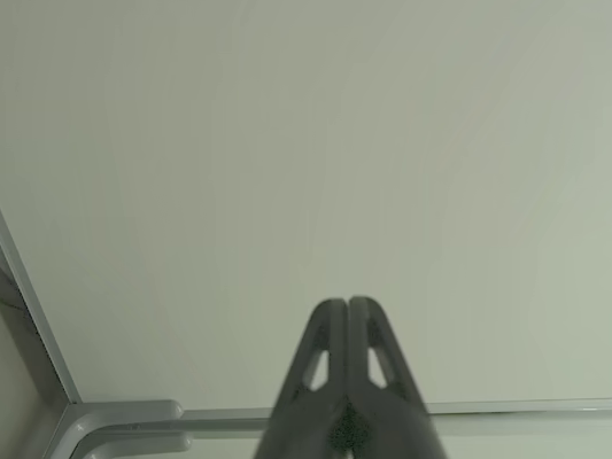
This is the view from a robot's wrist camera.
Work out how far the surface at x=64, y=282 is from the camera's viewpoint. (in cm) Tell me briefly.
The depth of the surface at x=64, y=282 is 83.3 cm.
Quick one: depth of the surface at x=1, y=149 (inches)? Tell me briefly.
From the lens, the surface at x=1, y=149 is about 29.2 in away.
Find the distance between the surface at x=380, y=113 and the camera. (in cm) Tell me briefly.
The distance from the camera to the surface at x=380, y=113 is 67.7 cm.
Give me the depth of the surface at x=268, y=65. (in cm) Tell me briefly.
From the lens, the surface at x=268, y=65 is about 66.3 cm away.
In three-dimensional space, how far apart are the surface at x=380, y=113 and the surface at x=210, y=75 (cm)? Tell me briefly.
The surface at x=210, y=75 lies at a distance from the surface at x=380, y=113 of about 20.2 cm.
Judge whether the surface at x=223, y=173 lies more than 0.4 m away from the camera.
Yes.
